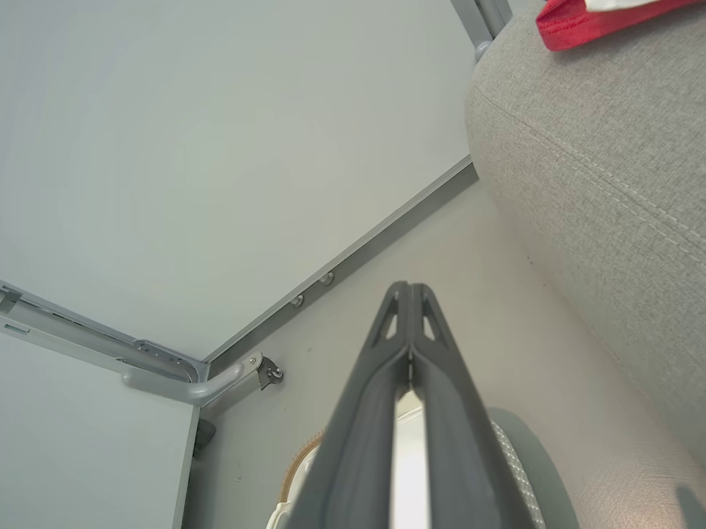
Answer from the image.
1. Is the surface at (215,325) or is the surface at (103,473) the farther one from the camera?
The surface at (215,325).
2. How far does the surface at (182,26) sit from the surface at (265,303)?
561 mm.
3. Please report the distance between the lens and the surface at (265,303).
886 mm.
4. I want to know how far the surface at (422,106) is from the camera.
633 mm.
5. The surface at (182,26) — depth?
525 mm.
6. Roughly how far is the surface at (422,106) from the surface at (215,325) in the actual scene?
678 mm.
